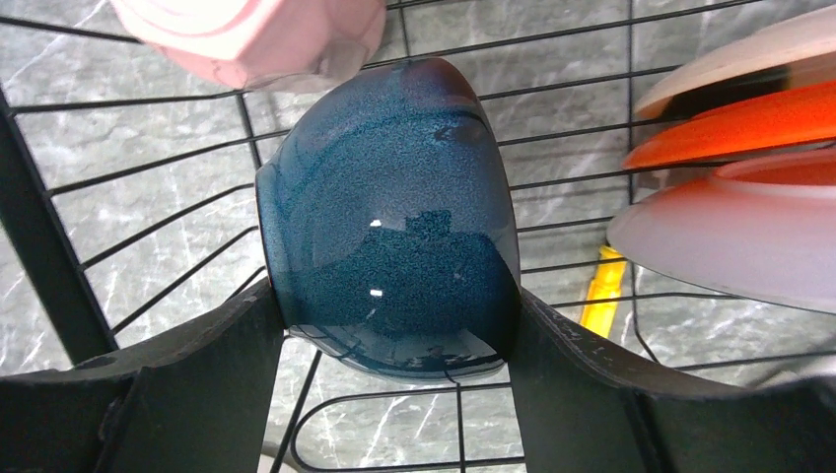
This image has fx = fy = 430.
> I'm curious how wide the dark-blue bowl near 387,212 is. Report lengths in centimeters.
I'd estimate 6.9 cm.
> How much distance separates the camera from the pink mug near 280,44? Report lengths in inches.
5.3 in from the camera.
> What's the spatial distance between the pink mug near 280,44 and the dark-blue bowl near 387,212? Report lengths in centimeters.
Estimated: 7.2 cm.
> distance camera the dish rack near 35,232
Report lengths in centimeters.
Somewhere near 13.4 cm.
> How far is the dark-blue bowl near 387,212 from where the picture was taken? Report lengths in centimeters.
The depth is 10.7 cm.
